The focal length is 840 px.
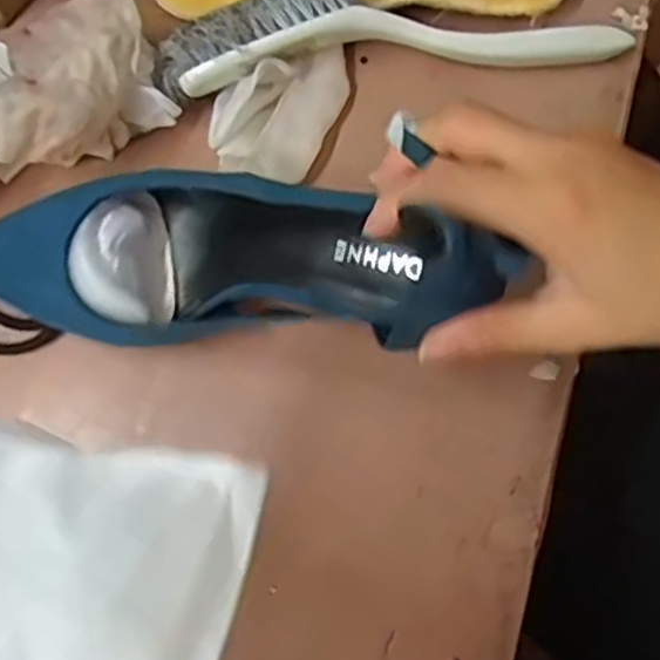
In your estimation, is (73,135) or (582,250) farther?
(73,135)

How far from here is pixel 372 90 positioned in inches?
17.57

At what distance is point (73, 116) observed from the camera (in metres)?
0.392

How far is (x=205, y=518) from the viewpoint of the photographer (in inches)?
8.30

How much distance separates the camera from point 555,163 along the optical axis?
263 mm

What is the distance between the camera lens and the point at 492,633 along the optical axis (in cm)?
35.3

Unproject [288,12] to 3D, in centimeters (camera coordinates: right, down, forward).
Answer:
(-2.0, -15.5, 40.9)

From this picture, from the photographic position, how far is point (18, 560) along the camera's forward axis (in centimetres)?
19.4

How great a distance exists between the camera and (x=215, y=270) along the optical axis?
1.262 feet

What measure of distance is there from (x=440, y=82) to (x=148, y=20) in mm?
166

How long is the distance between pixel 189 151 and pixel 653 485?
0.305 metres

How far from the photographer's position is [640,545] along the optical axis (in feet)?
1.454

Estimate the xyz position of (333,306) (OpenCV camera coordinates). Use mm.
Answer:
(2, -10, 352)

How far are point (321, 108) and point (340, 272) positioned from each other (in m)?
0.116

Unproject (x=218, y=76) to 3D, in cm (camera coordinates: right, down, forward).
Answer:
(-5.4, -12.5, 41.9)

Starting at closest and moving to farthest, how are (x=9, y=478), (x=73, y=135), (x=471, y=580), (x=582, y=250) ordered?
(x=9, y=478), (x=582, y=250), (x=471, y=580), (x=73, y=135)

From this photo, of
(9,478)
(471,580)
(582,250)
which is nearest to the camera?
(9,478)

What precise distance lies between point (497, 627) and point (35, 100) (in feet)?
0.992

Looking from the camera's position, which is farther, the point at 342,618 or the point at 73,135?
the point at 73,135

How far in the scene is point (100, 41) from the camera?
395mm

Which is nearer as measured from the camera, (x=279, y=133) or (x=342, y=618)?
(x=342, y=618)

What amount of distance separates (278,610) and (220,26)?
0.269 metres

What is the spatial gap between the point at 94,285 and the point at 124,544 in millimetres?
189
